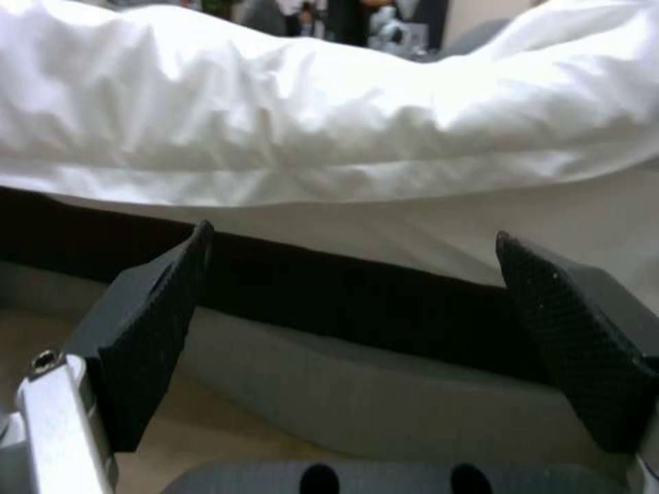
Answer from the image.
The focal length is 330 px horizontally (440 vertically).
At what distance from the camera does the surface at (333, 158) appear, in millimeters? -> 415 mm
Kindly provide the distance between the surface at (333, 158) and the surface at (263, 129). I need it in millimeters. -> 95 mm
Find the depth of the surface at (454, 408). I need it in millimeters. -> 587 mm
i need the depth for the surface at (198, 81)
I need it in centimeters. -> 44.1 cm
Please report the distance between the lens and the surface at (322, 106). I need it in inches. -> 16.6 in
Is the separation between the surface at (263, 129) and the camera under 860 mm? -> Yes
